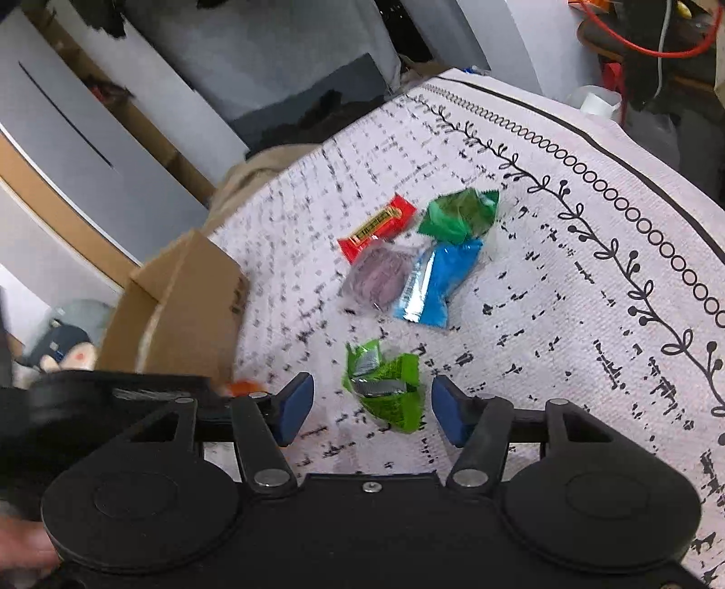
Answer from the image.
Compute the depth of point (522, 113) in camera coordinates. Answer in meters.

about 0.258m

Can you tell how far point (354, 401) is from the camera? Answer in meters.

about 0.207m

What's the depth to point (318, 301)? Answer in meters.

about 0.278m

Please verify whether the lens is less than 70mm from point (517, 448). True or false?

false

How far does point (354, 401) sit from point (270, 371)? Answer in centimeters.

about 9.6cm

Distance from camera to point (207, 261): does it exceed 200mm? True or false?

true

